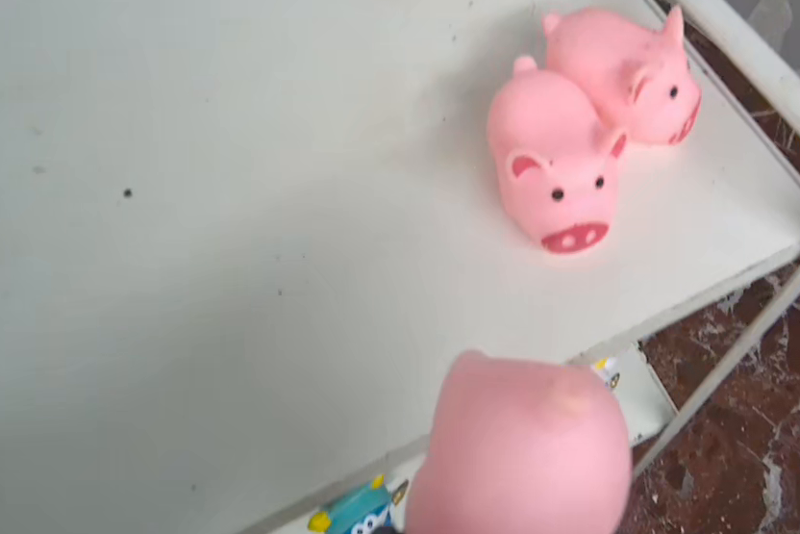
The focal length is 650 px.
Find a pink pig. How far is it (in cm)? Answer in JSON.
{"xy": [558, 153], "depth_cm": 16.1}
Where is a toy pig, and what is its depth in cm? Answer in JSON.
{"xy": [526, 473], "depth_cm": 7.6}
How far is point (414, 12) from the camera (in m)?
0.22
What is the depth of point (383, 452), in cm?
14.8
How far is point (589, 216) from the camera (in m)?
0.16
